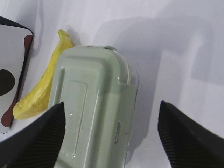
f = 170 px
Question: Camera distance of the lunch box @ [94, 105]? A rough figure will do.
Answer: Close to 15 cm.

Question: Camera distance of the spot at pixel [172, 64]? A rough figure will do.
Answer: Close to 18 cm.

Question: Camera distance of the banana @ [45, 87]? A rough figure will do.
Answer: Close to 25 cm.

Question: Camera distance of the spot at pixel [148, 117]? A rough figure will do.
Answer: Close to 19 cm.

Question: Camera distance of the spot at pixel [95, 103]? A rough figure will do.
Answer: Close to 15 cm.

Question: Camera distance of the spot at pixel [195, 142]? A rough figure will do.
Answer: Close to 7 cm.

